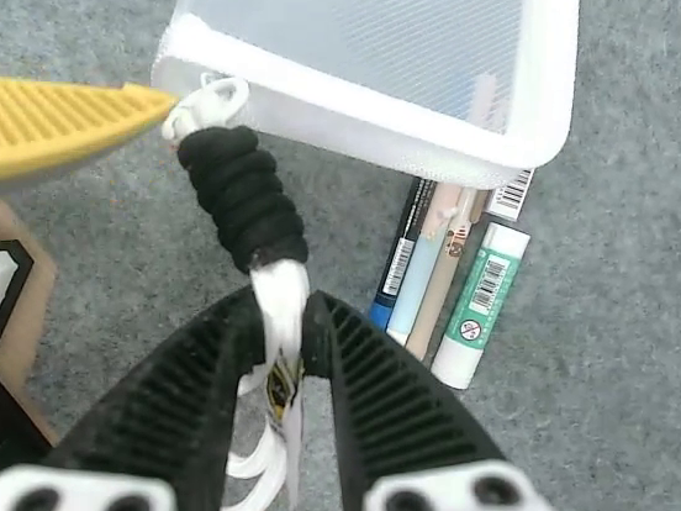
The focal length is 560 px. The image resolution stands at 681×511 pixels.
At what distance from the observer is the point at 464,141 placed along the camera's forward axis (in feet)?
0.552

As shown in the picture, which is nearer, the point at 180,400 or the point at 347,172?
the point at 180,400

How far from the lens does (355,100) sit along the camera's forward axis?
0.516 ft

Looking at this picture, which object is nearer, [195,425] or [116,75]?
[195,425]

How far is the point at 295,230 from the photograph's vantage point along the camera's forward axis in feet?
0.442

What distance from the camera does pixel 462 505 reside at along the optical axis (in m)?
0.075

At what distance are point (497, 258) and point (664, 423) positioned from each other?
0.131m

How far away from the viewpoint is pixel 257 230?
0.426 ft

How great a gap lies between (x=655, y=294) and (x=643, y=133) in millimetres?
79

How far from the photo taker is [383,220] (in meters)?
0.268

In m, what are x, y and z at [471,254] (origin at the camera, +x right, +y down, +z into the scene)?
(0.064, 0.000, 0.277)

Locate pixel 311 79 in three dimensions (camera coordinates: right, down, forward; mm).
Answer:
(-8, -48, 153)

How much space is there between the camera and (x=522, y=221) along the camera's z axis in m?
0.272

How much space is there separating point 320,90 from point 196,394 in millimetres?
91

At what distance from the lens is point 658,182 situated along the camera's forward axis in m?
0.273

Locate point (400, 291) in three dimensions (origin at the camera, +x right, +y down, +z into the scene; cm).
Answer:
(2.8, 1.7, 26.7)

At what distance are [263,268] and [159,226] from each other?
147 millimetres

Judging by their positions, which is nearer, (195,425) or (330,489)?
(195,425)

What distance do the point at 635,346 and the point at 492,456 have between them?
0.236 m

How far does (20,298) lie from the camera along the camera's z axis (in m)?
0.263

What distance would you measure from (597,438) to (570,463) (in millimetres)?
19
